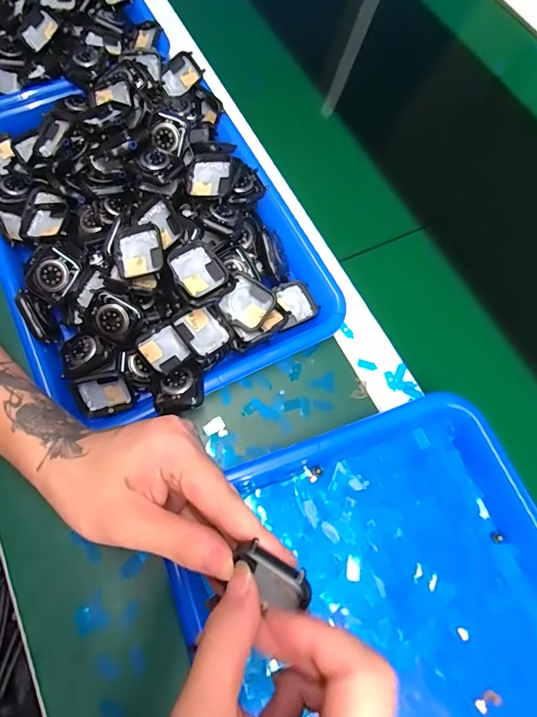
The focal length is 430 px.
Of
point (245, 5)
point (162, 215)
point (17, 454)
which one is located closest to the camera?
point (17, 454)

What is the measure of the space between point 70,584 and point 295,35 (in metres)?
0.876

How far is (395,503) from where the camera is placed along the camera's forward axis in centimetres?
35.0

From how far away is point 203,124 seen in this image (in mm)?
375

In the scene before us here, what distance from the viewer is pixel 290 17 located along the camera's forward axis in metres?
0.686

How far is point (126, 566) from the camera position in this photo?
0.308 m

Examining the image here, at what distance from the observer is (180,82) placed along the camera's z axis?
15.69 inches

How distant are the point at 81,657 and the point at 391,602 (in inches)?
8.29

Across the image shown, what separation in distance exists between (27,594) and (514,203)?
3.566 feet

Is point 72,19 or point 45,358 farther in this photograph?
point 72,19

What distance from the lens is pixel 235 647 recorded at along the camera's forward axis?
0.194m

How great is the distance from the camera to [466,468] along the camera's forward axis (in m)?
0.365

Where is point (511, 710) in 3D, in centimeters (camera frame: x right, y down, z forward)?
(14.6, 21.7, 33.3)

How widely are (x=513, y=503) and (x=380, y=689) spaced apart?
0.768 ft

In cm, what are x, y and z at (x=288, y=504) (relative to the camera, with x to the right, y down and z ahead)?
(0.9, 10.2, 33.4)

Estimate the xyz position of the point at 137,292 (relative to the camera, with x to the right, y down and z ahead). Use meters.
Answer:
(-0.101, -0.051, 0.303)

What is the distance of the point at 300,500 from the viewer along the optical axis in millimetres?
337

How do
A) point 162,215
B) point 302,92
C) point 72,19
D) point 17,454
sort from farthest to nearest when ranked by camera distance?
point 302,92 > point 72,19 > point 162,215 > point 17,454

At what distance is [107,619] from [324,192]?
3.314ft

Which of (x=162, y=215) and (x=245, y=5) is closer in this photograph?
(x=162, y=215)

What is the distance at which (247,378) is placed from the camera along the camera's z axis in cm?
35.7

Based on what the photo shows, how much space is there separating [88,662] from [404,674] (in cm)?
20.6

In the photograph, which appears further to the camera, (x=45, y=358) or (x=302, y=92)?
(x=302, y=92)
